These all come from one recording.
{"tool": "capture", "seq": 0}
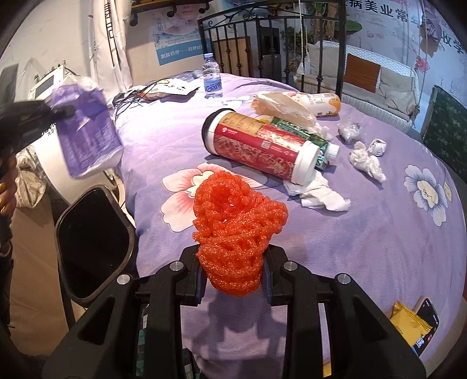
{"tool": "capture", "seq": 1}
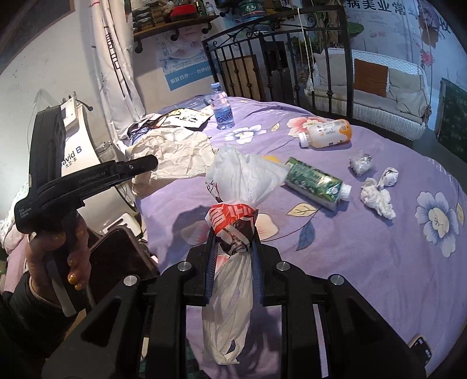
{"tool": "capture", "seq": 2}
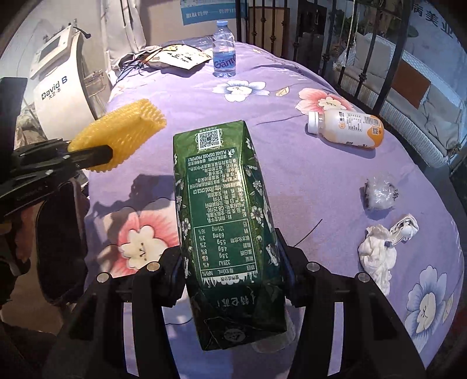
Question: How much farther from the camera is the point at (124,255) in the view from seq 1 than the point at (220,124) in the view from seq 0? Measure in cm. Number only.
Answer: 19

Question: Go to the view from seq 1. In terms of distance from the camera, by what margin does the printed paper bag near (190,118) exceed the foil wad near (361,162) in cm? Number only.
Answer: 40

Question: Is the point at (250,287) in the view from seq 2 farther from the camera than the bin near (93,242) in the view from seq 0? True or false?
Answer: false

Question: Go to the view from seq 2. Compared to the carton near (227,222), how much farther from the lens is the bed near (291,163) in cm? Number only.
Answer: 17

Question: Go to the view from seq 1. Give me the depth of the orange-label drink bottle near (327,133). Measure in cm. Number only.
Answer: 37

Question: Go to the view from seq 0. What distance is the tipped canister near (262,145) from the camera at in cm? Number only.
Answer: 23

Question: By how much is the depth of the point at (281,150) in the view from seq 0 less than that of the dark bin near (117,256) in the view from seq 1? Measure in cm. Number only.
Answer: 22

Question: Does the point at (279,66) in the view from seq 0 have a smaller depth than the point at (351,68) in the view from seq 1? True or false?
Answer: false

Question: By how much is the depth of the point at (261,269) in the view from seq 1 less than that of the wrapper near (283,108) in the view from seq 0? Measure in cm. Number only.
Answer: 20

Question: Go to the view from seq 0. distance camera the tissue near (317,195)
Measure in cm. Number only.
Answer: 22

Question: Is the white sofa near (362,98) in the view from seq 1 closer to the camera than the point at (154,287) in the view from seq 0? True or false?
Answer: false

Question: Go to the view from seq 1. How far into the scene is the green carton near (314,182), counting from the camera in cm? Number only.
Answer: 27

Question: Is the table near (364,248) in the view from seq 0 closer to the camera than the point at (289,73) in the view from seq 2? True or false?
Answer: true

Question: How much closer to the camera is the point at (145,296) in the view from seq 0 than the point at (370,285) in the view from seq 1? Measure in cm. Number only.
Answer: 10

